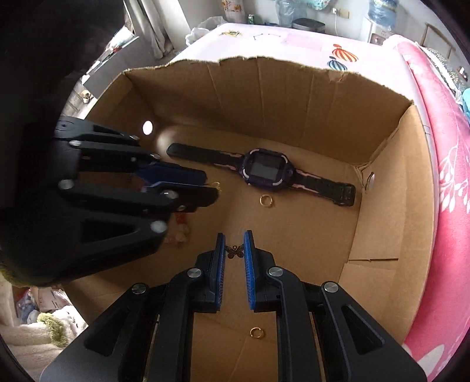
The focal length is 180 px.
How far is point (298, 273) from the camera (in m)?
0.155
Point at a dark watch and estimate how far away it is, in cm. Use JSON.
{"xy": [265, 169], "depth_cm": 18.1}
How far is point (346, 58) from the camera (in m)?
0.239
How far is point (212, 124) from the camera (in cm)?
21.7
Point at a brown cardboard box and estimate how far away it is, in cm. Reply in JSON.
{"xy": [340, 126], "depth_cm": 13.5}
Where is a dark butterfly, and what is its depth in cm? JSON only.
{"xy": [235, 249], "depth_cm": 14.4}
